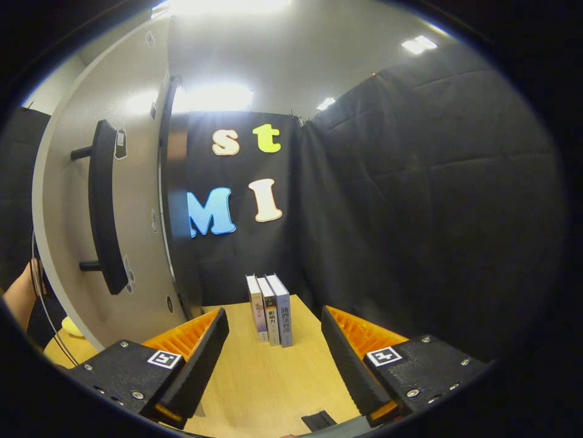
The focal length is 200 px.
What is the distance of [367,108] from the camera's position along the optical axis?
2.473 feet

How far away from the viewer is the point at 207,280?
983 millimetres

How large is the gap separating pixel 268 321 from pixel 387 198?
681 millimetres

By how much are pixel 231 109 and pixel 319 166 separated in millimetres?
835

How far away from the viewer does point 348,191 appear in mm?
950

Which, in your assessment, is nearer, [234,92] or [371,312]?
[371,312]

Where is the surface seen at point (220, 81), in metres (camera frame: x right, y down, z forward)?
(-0.912, -2.190, 1.918)

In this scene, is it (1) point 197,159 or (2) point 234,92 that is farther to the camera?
(2) point 234,92

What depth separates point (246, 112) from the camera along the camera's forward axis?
1227 mm

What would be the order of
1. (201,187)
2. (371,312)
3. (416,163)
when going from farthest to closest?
1. (201,187)
2. (371,312)
3. (416,163)

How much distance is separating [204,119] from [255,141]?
0.415 m

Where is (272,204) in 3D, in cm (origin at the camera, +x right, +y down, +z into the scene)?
(-11.0, -10.2, 116.4)

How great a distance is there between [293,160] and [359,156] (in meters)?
0.532

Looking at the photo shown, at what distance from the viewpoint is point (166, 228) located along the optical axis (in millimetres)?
370

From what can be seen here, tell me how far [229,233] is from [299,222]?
420mm

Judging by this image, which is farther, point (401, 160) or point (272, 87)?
point (272, 87)

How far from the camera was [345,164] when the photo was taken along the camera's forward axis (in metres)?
0.955

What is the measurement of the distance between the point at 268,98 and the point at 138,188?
3142mm

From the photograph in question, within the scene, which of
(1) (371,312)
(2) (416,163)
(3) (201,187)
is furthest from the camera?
(3) (201,187)

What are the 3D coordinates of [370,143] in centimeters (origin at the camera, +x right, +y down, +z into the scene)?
(36.8, -39.3, 78.4)

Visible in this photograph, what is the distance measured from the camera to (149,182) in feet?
0.999

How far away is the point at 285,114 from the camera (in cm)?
133.7

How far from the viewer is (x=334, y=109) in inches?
38.51
